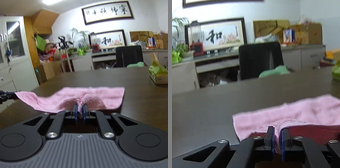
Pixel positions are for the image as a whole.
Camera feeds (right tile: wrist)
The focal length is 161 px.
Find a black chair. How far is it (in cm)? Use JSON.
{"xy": [260, 59], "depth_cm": 161.2}
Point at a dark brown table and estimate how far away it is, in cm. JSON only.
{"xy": [200, 114], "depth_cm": 45.7}
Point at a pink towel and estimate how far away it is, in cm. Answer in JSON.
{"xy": [310, 112], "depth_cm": 38.7}
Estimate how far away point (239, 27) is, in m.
2.123
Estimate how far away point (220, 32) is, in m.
2.028
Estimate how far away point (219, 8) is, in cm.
193.2
